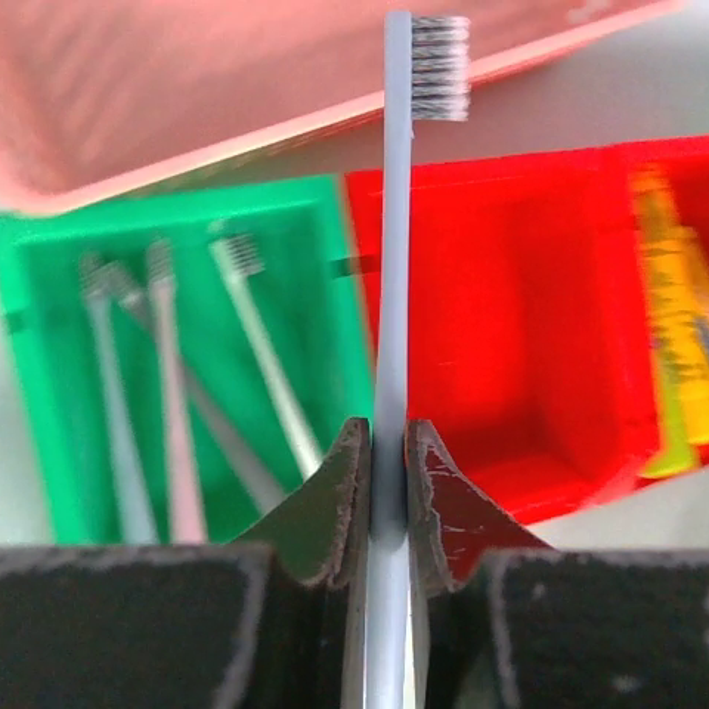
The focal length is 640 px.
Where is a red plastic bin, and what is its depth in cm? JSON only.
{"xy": [529, 328], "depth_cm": 34.3}
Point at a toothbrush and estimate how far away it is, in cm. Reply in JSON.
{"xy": [124, 461], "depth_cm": 25.9}
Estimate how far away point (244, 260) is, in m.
0.29
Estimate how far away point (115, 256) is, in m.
0.27
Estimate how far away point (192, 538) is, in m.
0.26
